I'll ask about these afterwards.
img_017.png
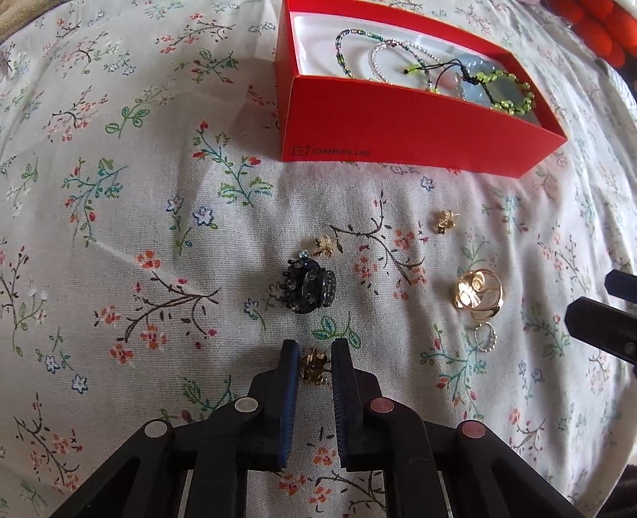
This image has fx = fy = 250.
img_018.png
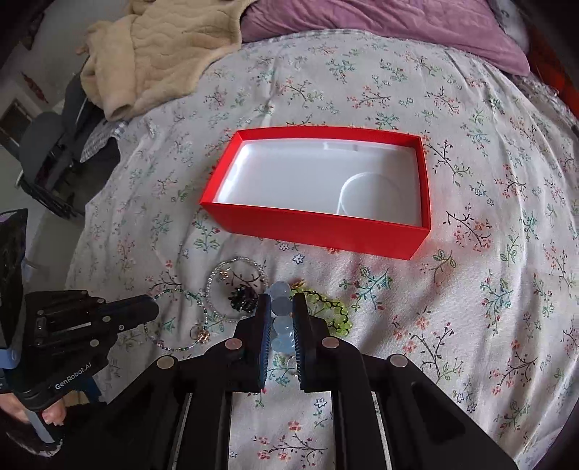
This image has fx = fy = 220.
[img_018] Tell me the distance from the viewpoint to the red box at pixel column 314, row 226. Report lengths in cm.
16.2 cm
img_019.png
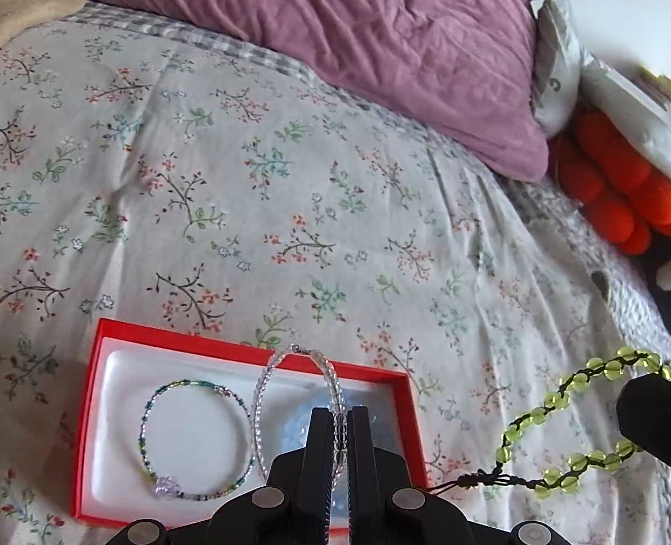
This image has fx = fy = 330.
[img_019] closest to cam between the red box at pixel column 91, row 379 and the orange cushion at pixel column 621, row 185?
the red box
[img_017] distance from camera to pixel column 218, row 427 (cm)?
6.6 cm
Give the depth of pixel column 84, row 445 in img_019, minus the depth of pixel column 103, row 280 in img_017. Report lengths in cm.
2.2 cm
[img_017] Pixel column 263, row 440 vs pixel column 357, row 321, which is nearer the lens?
pixel column 263, row 440
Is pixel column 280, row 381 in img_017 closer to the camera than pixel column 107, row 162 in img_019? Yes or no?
yes
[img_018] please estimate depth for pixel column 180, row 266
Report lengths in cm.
22.5 cm
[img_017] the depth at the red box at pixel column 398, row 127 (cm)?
12.5 cm
